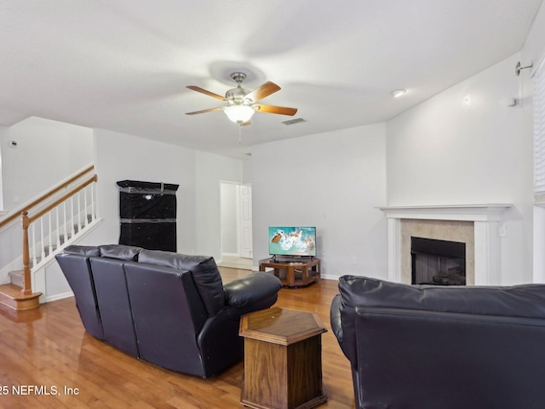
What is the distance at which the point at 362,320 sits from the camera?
3.99 feet

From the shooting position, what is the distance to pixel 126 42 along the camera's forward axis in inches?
98.6

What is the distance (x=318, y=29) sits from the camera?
231cm

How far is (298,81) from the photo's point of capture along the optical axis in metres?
3.27

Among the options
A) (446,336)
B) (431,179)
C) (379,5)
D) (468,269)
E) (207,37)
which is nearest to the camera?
(446,336)

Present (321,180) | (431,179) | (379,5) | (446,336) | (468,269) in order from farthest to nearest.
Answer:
(321,180) > (431,179) > (468,269) > (379,5) > (446,336)

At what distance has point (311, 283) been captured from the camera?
5.05 m

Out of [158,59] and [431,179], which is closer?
[158,59]

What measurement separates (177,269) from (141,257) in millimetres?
458

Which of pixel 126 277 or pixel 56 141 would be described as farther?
pixel 56 141

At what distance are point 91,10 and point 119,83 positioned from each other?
1240mm

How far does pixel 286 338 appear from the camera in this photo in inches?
68.1

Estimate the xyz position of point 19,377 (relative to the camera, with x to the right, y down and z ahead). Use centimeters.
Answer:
(-190, 130, 232)

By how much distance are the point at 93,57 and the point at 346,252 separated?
4.37 meters

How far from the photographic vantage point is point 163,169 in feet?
19.6

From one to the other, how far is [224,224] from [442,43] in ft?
22.1

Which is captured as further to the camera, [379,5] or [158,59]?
[158,59]

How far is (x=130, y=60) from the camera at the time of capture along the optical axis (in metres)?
2.80

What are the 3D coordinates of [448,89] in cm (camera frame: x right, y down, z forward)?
(204, -133, 345)

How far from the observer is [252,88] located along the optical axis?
343cm

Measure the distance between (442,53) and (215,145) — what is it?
4427mm

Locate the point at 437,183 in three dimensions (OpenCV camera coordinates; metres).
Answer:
(2.04, -0.26, 3.70)

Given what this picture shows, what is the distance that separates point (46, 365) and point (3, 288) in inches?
110
